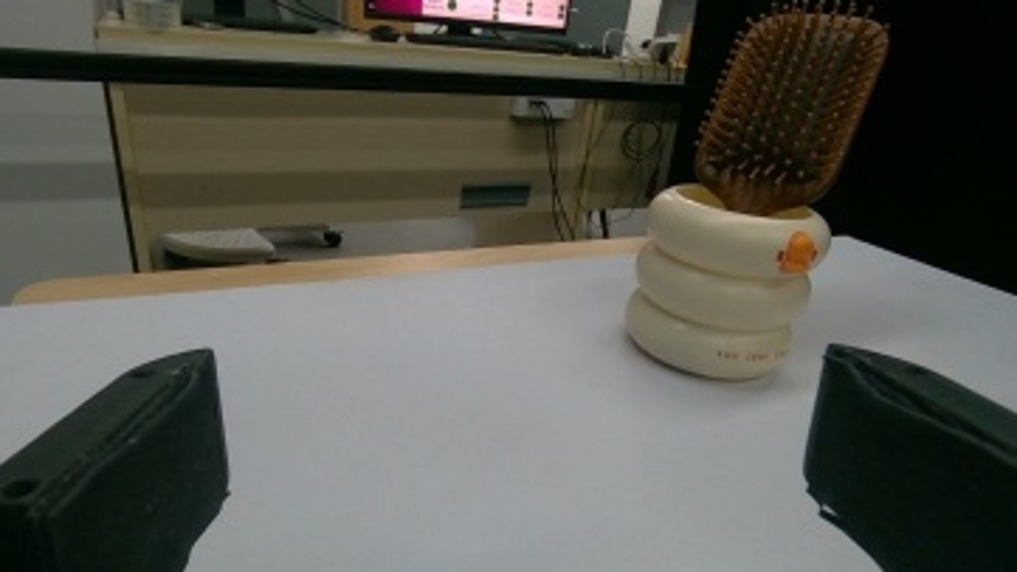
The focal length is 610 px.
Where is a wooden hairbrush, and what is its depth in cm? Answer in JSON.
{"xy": [809, 52], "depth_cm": 35.6}
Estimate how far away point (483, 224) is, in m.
1.731
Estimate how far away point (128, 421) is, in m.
0.069
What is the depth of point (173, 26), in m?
1.194
